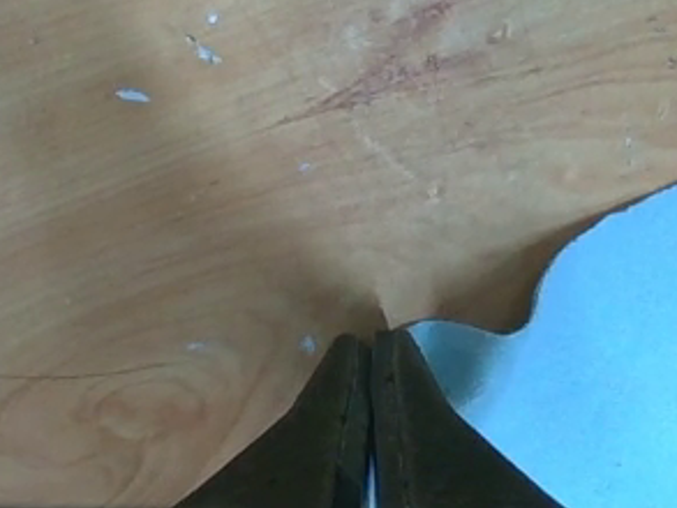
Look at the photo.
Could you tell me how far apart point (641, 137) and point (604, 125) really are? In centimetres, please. 0.7 centimetres.
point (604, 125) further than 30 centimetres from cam No.
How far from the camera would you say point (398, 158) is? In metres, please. 0.142 metres.
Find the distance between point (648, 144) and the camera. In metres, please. 0.151 metres.
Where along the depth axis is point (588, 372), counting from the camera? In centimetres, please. 16.5 centimetres.
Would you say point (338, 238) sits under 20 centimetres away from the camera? Yes.
